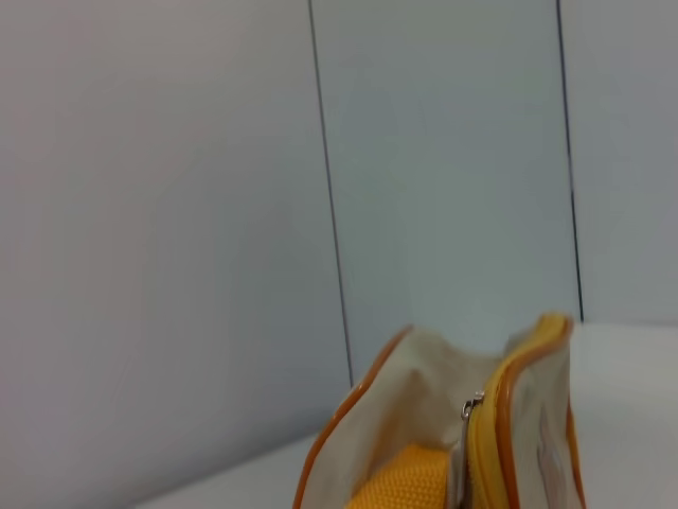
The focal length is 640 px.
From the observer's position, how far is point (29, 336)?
0.424 meters

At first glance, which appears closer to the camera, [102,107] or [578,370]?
[102,107]

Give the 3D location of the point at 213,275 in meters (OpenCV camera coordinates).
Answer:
(-0.093, 0.014, 0.508)

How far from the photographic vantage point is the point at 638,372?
604mm

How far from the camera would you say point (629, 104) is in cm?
77.2

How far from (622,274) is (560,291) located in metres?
0.075

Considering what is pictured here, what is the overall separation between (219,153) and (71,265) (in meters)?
0.143

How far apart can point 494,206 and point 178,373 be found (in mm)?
418

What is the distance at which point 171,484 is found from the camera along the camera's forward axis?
481 millimetres

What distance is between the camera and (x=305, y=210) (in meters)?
0.566

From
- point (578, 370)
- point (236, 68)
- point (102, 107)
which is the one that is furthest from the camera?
point (578, 370)

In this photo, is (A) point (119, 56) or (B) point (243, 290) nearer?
(A) point (119, 56)

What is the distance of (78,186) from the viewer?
443 mm

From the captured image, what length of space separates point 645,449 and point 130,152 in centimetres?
41.1

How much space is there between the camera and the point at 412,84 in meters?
0.651

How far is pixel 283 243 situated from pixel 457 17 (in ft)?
1.090

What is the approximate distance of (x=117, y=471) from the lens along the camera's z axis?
459 mm

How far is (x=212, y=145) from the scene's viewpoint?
1.664 ft

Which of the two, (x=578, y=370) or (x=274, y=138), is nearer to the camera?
(x=274, y=138)

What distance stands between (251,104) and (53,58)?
0.508ft

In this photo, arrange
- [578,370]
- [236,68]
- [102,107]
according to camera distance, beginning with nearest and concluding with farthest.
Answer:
1. [102,107]
2. [236,68]
3. [578,370]

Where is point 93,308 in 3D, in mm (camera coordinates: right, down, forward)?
(-165, 35, 450)

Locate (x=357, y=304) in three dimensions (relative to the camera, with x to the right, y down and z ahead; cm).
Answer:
(2.4, 4.4, 60.4)
